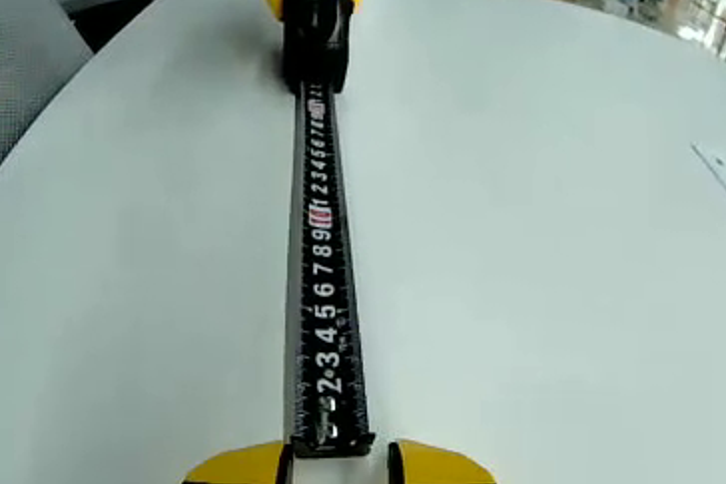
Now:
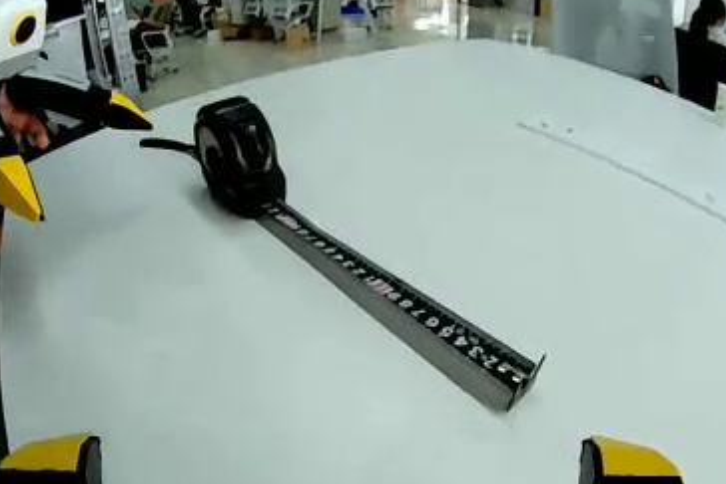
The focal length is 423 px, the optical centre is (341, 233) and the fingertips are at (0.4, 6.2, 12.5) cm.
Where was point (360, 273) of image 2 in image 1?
[316, 191]
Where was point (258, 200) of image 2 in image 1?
[304, 76]
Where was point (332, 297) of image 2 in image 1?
[273, 201]
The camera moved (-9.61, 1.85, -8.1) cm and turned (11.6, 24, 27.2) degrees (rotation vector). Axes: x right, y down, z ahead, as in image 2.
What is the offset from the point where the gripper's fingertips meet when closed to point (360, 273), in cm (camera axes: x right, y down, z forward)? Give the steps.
Same point in image 1: (316, 191)
Lens distortion: small
Without the rotation = (316, 191) rotated by (-11.6, -24, -27.2) degrees = (130, 339)
Disparity in x = 130 − 360 = -230 px
Pixels from centre = 130 − 341 = -211 px
Depth = (focal length × move right − pixels from centre × move ahead) / disparity = (423 × (-9.61) − (-211) × (-8.1)) / (-230) = (-4065.03 − 1709.1) / (-230) = -5774.13 / (-230) = 25.1 cm
Right of the camera = (x − centre x) × depth / focal length = (360 − 341) × 25.1 / 423 = 1.1 cm
Down from the camera = (y − centre y) × depth / focal length = (273 − 233) × 25.1 / 423 = 2.4 cm
Offset = (right, down, depth) − fingertips = (1.1, 2.4, 25.1) − (0.4, 6.2, 12.5) = (0.7, -3.8, 12.6) cm
Would the fingertips close on that exact spot? no
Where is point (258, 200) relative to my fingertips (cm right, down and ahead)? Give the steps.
Same point in image 1: (304, 76)
Lens distortion: small
Without the rotation = (304, 76) rotated by (-11.6, -24, -27.2) degrees = (60, 231)
Disparity in x = 60 − 258 = -198 px
Pixels from centre = 60 − 341 = -281 px
Depth = (focal length × move right − pixels from centre × move ahead) / disparity = (423 × (-9.61) − (-281) × (-8.1)) / (-198) = (-4065.03 − 2276.1) / (-198) = -6341.13 / (-198) = 32.0 cm
Right of the camera ≈ -6.5 cm
Down from the camera ≈ -2.6 cm
Offset = (right, down, depth) − fingertips = (-6.5, -2.6, 32.0) − (0.4, 6.2, 12.5) = (-6.9, -8.8, 19.5) cm
Would the fingertips close on that exact spot? no
